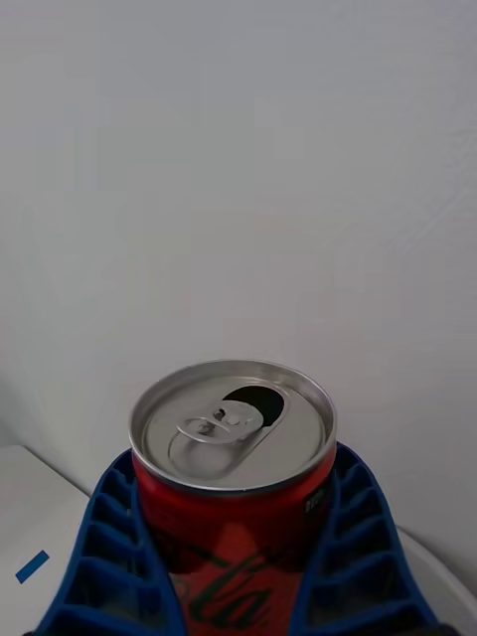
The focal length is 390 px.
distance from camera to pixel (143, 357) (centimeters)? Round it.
30 cm.

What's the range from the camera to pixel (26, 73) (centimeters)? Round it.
24 cm.

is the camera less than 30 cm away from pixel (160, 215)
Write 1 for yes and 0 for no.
1

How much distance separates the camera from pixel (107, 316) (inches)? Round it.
12 in.

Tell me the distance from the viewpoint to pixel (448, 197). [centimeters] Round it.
13 cm.

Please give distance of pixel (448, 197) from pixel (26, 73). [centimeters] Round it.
25 cm.

